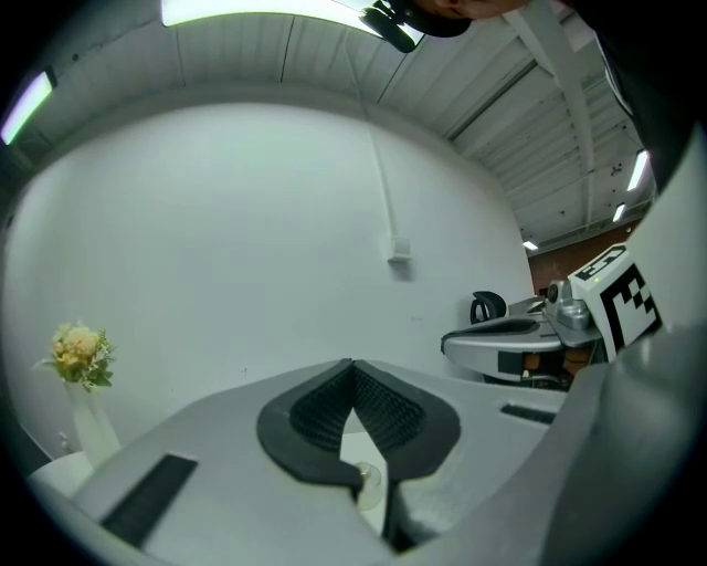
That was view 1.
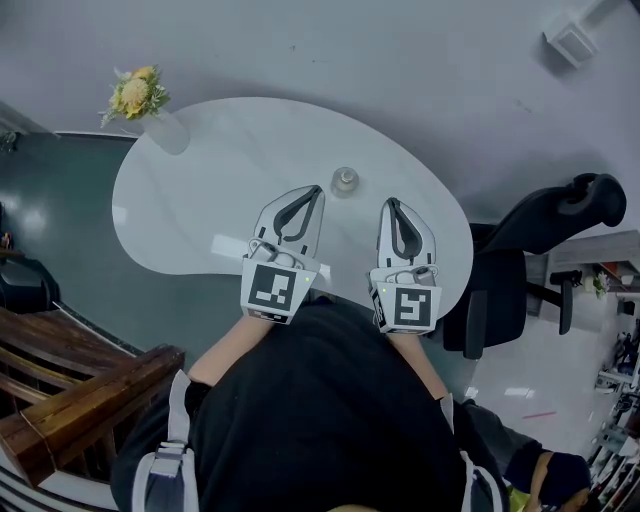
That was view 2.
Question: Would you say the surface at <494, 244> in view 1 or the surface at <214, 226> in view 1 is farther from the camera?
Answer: the surface at <494, 244> in view 1

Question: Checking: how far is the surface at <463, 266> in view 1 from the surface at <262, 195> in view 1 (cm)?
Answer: 94 cm

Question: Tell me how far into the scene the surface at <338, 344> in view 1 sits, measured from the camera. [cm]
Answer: 49 cm

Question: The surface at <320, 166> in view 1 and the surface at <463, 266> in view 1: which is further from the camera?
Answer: the surface at <463, 266> in view 1

